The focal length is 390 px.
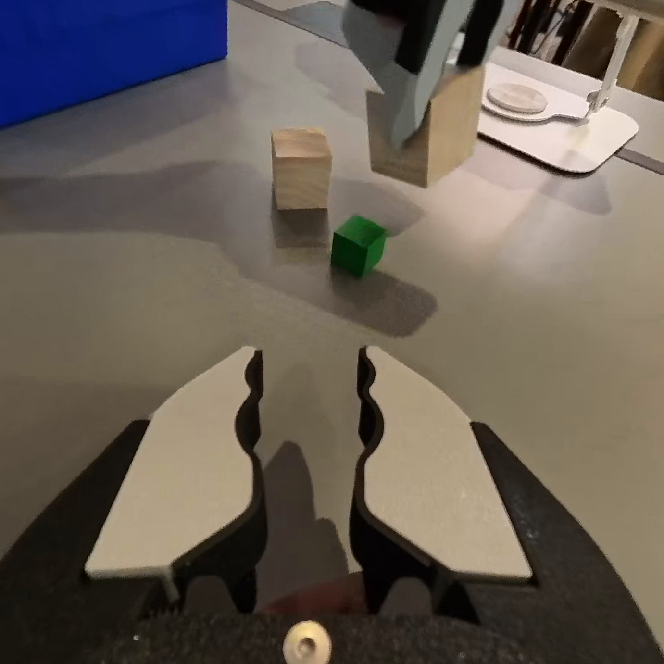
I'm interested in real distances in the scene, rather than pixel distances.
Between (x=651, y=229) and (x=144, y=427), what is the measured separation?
40.3 centimetres

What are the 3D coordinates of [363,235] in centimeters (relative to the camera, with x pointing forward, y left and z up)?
(25.4, -1.8, 5.7)

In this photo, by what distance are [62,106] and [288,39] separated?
0.301 m

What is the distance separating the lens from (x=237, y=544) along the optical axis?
64mm

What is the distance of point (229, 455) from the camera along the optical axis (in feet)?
0.258

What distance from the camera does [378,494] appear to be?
7.1 cm

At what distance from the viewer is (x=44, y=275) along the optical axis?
237 mm

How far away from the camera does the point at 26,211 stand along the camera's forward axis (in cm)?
27.4

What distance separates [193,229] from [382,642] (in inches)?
11.05

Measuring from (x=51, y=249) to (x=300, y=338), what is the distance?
0.177 meters

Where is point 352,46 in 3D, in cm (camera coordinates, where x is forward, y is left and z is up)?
(23.1, -0.9, 14.9)

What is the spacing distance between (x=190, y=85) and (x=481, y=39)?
30.3 centimetres

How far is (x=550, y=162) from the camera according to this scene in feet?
1.262

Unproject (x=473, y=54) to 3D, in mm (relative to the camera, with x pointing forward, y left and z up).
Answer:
(257, -81, 159)

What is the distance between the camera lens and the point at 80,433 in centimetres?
17.4

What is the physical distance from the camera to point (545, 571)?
5.9 cm

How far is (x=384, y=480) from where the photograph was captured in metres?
0.075

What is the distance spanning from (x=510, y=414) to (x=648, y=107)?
49.3 centimetres
